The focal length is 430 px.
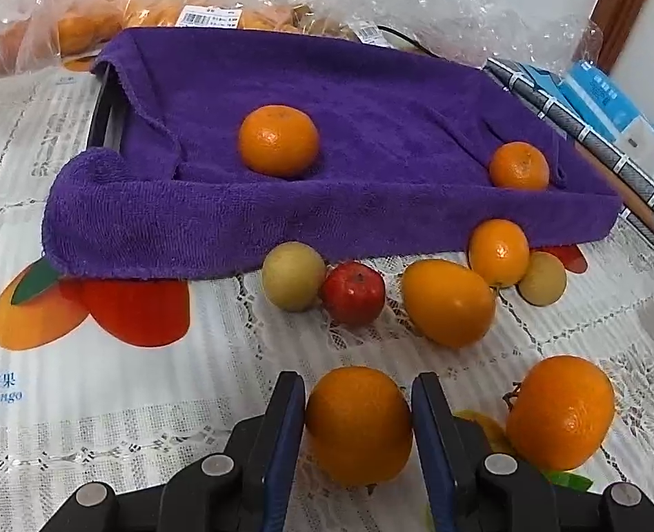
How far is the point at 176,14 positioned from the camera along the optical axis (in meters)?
0.317

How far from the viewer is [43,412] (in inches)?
4.23

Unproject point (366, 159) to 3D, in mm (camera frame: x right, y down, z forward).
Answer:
(23, -63, 245)

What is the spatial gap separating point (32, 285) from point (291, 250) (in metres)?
0.105

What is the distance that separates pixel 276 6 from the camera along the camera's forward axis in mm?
353

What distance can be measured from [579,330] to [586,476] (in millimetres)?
87

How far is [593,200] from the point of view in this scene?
0.230 m

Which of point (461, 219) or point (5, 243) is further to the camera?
point (461, 219)

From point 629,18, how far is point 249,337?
795 millimetres

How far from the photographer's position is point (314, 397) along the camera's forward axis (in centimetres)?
11.2

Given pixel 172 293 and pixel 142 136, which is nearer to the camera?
pixel 172 293

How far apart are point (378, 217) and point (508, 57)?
17.52 inches

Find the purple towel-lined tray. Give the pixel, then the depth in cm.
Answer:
(364, 212), 16.9 cm

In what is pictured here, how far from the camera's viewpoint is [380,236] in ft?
0.587

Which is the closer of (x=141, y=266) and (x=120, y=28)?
(x=141, y=266)

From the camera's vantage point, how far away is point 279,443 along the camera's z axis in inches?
3.28

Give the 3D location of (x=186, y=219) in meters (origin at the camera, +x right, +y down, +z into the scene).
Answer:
(-0.050, -0.017, 0.143)

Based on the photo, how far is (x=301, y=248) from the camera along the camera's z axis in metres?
0.157
